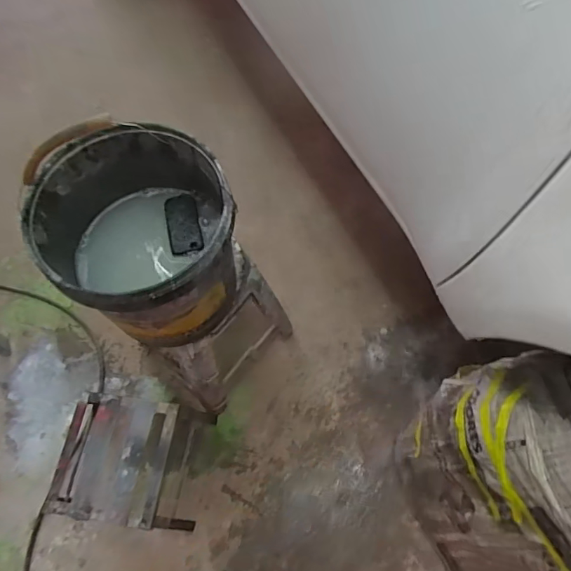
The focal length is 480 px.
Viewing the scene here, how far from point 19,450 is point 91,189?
32.12 inches

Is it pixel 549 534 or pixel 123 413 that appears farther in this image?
pixel 123 413

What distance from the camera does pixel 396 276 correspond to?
1478 millimetres

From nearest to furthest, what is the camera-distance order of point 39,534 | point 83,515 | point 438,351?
point 83,515, point 39,534, point 438,351

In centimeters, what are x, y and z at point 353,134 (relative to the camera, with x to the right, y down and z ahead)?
(13.5, -29.9, 94.4)

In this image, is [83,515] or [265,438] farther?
[265,438]

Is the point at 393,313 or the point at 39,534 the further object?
the point at 393,313

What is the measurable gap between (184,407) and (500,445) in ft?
2.45

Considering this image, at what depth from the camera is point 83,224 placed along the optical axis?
817mm

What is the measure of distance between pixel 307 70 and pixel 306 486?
102.6 centimetres

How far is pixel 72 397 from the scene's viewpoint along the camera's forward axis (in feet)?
4.18

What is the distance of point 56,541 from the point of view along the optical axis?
115.8cm

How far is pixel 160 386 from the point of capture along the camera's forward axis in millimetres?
1356

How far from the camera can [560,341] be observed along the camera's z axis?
570 millimetres

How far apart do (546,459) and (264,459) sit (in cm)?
79.0

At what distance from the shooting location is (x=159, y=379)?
135.9 centimetres

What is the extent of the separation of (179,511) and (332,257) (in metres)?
0.83

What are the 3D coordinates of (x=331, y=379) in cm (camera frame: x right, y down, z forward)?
(13.5, 27.5, 140.4)

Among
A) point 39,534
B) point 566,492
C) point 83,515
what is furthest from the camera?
point 39,534

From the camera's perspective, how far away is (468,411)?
0.82 meters

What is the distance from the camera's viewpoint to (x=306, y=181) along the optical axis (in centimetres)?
163.8

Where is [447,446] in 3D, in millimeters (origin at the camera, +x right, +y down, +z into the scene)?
(302, 300, 889)

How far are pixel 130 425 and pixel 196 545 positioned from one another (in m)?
0.36
